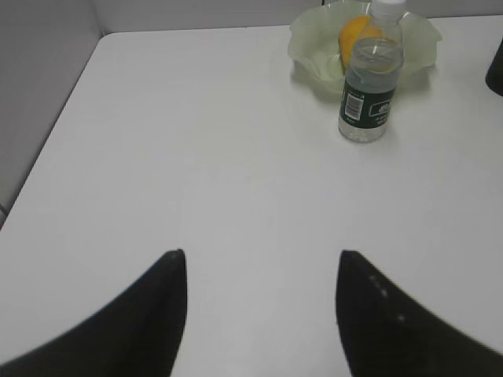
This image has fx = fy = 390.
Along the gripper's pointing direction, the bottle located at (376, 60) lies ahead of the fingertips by 32 centimetres.
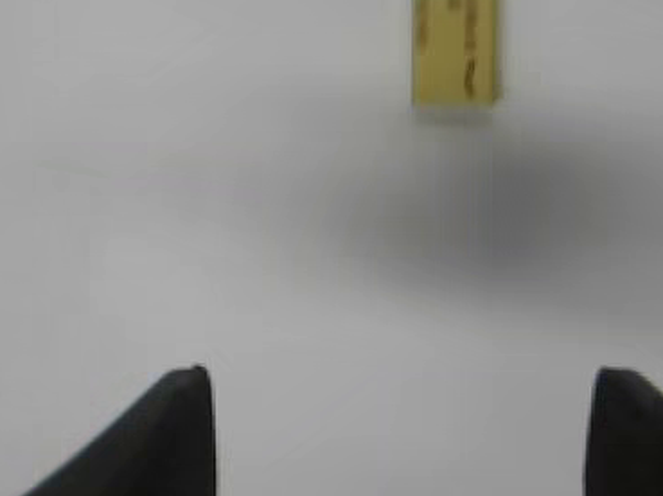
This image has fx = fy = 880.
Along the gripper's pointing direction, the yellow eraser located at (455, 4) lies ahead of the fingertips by 12 centimetres.
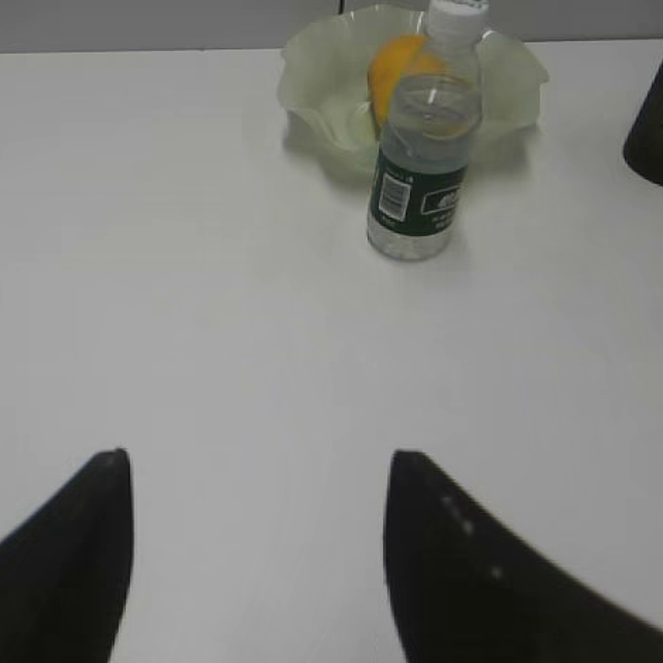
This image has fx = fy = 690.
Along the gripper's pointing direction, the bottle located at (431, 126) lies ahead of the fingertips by 32 centimetres.
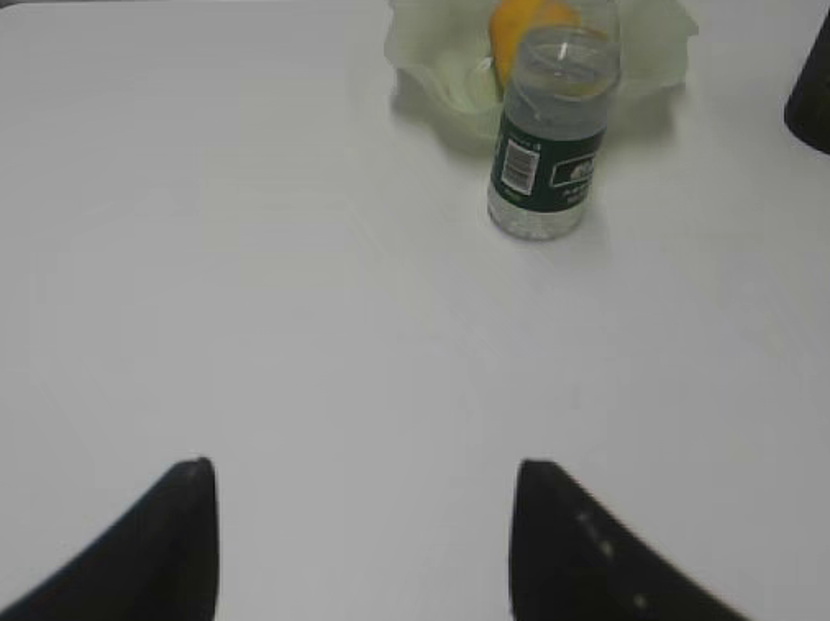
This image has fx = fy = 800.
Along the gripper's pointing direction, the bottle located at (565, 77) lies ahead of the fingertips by 33 centimetres.
